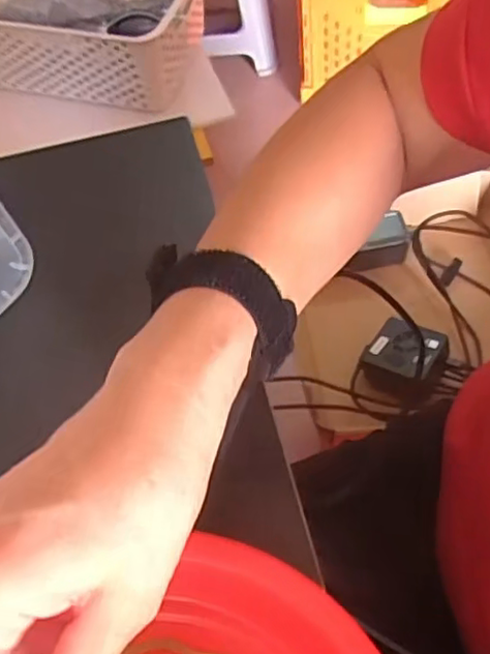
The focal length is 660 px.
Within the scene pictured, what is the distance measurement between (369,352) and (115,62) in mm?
449

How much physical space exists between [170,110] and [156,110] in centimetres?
1.7

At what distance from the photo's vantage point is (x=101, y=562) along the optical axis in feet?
0.661

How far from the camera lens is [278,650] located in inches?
10.97

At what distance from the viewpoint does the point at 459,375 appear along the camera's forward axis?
29.13 inches

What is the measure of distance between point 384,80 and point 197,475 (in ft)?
0.669

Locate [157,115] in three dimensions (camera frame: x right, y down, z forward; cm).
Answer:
(-10.9, -26.3, 85.0)

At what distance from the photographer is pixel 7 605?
0.190 metres

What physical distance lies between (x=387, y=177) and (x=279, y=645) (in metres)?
0.214

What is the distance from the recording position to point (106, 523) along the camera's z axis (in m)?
0.202

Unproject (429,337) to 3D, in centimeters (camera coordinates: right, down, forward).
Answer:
(21.0, 1.4, 74.5)

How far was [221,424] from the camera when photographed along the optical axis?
0.763 ft

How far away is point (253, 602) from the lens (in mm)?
286

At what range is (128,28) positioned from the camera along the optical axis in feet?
2.711

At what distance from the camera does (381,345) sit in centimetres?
76.1

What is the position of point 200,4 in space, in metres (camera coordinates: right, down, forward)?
(-0.055, -0.402, 0.856)

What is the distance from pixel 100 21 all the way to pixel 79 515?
76.6cm

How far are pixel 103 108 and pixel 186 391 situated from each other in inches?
28.57
